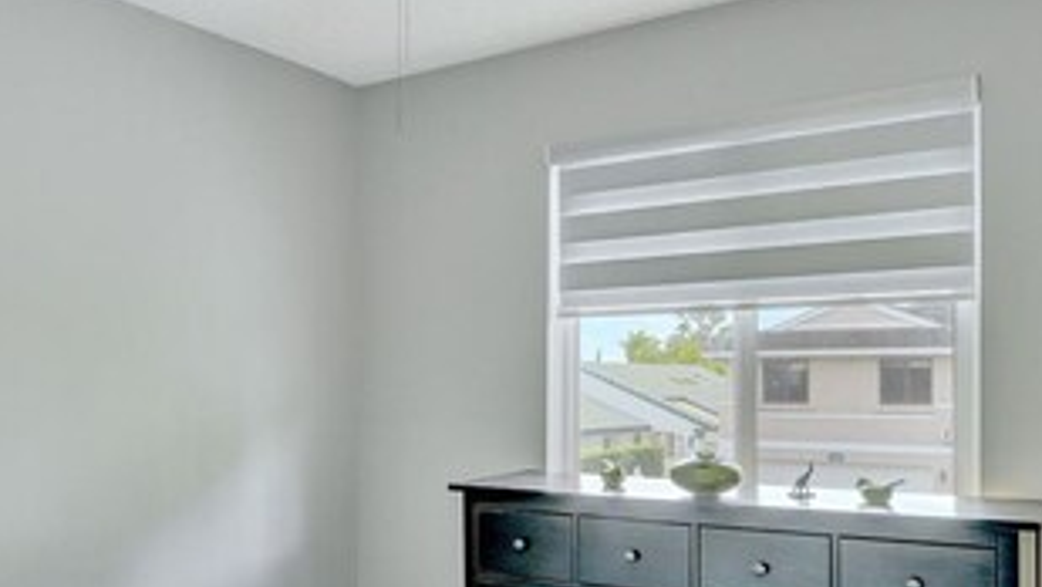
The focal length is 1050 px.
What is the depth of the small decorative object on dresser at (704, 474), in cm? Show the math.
Edge pixels: (669, 475), (740, 475)
Actual size ≈ 21.2 cm
Size in the image = 740 − 669 = 71 px
Distance from the camera = focal length × actual size ÷ size in the image = 1050 × 21.2 ÷ 71 = 313.5 cm
